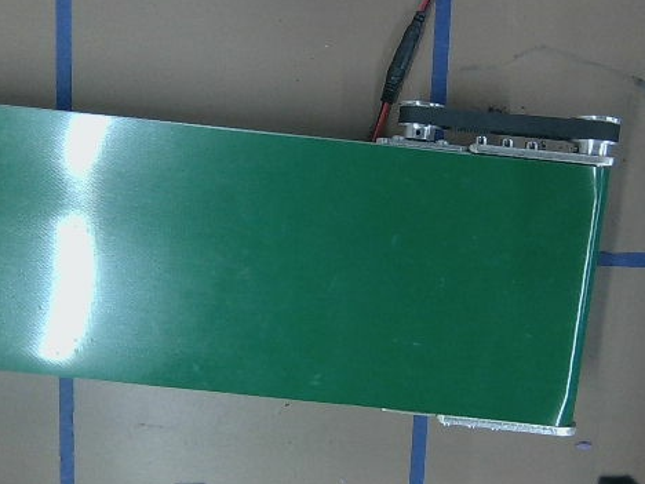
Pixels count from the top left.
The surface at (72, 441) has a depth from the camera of forty-five centimetres.
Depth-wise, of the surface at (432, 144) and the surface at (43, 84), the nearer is the surface at (432, 144).
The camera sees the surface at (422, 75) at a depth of forty-one centimetres.
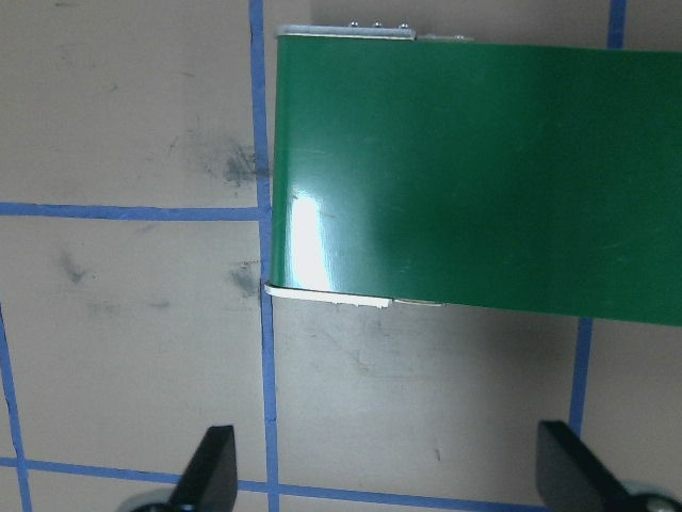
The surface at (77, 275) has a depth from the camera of forty-one centimetres.
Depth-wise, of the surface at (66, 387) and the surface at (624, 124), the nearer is the surface at (624, 124).
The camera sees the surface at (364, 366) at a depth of thirty-nine centimetres.
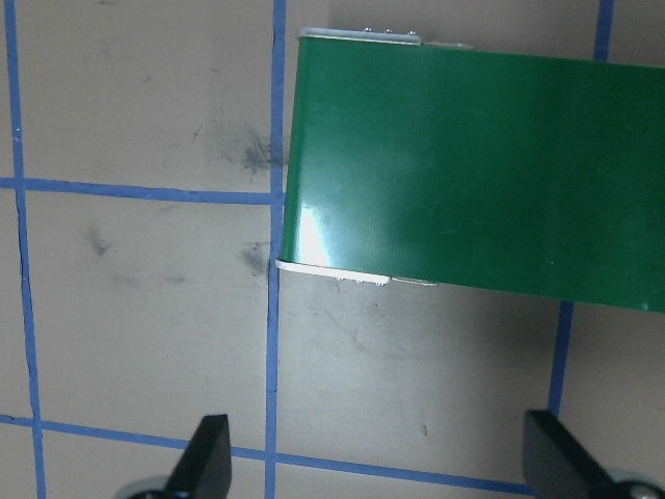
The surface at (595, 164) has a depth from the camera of thirty centimetres.
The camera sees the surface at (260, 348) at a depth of forty-three centimetres.
